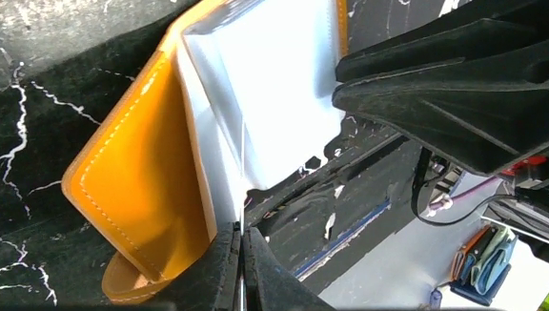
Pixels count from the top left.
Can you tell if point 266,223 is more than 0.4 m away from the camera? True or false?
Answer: False
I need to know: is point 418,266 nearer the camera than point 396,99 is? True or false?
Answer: False
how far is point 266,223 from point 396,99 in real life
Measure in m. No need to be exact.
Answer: ~0.12 m
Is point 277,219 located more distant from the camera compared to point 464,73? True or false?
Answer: True
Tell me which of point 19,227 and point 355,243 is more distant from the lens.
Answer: Point 355,243
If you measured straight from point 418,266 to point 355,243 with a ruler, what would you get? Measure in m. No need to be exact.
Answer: ~0.27 m
